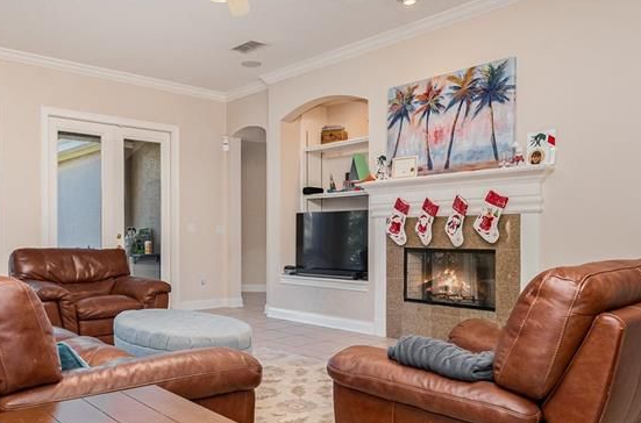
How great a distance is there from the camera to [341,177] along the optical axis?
662cm

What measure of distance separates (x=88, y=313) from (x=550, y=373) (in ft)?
12.8

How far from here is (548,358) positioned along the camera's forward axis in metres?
1.60

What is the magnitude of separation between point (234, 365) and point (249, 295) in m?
6.77

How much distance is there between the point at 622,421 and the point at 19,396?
1.85 metres

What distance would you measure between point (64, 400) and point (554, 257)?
12.6ft

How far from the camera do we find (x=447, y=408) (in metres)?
1.72

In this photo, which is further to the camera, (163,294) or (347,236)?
(347,236)

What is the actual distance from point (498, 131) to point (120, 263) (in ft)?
12.8

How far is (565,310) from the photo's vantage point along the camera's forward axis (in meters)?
1.60

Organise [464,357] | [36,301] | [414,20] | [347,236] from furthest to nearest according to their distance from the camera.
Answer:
[347,236] → [414,20] → [464,357] → [36,301]

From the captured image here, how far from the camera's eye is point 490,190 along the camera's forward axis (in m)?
4.62

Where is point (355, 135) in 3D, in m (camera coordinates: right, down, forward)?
(0.42, -0.99, 6.96)

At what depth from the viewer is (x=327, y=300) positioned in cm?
594

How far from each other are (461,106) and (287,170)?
2.42 meters

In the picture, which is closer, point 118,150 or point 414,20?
point 414,20

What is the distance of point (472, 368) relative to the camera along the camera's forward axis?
5.75 ft

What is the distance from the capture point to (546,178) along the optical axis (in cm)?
435

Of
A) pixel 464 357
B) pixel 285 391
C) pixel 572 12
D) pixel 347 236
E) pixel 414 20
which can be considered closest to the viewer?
pixel 464 357

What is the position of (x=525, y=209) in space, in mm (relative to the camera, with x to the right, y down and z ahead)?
(1616, -10, 4436)

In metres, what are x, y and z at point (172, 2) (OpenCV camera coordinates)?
(-1.26, -1.76, 4.37)

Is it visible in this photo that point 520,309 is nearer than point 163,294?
Yes

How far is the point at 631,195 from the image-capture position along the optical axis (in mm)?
3959
